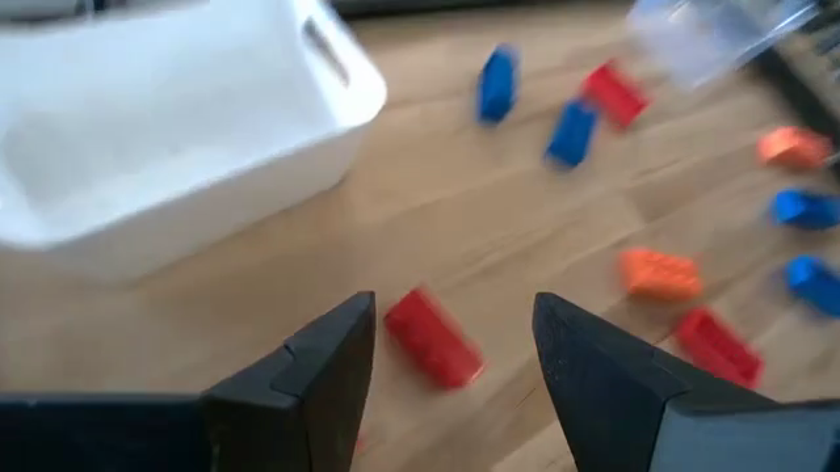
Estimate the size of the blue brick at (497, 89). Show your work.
Physical span ≈ 7.0 cm
Endpoints: (497, 47), (497, 123)
Span in pixels = 123 − 47 = 76 px
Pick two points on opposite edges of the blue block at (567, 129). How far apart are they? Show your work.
Physical span ≈ 3.3 cm
Endpoints: (556, 125), (589, 139)
Span in pixels = √((589 − 556)² + (139 − 125)²) = 36 px
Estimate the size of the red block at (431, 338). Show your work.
Physical span ≈ 6.2 cm
Endpoints: (400, 301), (468, 383)
Span in pixels = √((468 − 400)² + (383 − 301)²) = 107 px
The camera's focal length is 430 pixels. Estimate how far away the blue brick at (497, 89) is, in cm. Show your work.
Depth = focal length × physical span ÷ span in pixels = 430 × 7.0 ÷ 76 = 39.6 cm
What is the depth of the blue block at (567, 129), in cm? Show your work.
Depth = focal length × physical span ÷ span in pixels = 430 × 3.3 ÷ 36 = 39.4 cm
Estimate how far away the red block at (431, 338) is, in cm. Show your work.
Depth = focal length × physical span ÷ span in pixels = 430 × 6.2 ÷ 107 = 24.9 cm
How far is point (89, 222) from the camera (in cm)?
24.4
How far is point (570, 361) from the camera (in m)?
0.086
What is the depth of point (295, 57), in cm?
30.9
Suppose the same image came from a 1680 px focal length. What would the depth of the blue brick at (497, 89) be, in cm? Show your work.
Depth = focal length × physical span ÷ span in pixels = 1680 × 7.0 ÷ 76 = 154.7 cm
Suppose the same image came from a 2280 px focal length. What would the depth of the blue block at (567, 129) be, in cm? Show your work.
Depth = focal length × physical span ÷ span in pixels = 2280 × 3.3 ÷ 36 = 209.0 cm
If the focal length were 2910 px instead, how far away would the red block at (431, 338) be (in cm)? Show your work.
Depth = focal length × physical span ÷ span in pixels = 2910 × 6.2 ÷ 107 = 168.6 cm
